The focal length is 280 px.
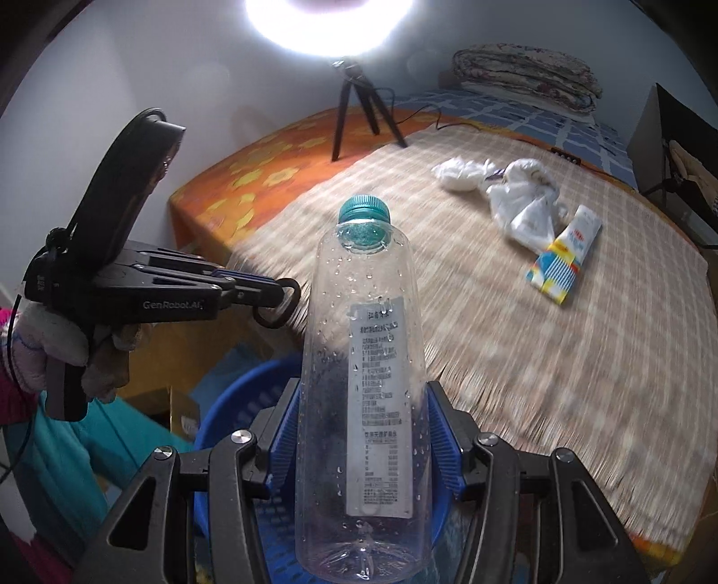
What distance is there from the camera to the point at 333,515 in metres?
0.072

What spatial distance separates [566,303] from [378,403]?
21.7 centimetres

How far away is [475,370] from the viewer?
0.187 meters

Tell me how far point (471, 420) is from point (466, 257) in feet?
0.645

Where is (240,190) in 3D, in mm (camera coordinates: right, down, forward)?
(-230, -230, 453)

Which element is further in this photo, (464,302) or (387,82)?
(387,82)

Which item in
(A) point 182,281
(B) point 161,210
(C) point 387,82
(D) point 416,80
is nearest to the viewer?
(A) point 182,281

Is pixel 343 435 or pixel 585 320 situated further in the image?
pixel 585 320

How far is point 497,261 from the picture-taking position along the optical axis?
240mm

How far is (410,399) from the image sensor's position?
93 millimetres

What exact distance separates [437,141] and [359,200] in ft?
1.327

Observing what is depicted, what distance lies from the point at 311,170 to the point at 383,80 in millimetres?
872

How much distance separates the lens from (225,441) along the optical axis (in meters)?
0.070

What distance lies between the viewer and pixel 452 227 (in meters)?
0.278

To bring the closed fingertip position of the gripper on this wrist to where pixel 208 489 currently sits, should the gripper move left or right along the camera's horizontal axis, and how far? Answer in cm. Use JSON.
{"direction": "left", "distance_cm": 3.9}

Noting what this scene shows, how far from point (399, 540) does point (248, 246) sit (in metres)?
0.332

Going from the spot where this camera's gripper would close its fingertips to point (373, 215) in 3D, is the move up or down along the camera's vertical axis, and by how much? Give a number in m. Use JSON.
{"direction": "up", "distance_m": 0.090}

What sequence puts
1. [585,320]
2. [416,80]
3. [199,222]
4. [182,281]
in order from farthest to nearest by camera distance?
[416,80] → [199,222] → [585,320] → [182,281]

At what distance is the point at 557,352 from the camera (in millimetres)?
181

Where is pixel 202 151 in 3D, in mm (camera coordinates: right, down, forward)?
(-453, -458, 595)

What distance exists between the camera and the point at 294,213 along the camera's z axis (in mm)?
339

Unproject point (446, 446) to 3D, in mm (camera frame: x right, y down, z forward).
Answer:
(28, 43, 78)

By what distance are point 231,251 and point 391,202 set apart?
21.3 centimetres

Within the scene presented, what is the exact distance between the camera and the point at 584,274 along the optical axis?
217 millimetres

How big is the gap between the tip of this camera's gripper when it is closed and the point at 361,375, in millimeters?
37

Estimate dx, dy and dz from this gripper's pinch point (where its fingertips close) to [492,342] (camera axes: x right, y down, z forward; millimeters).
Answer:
(101, -13, 68)

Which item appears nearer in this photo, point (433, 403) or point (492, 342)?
point (433, 403)
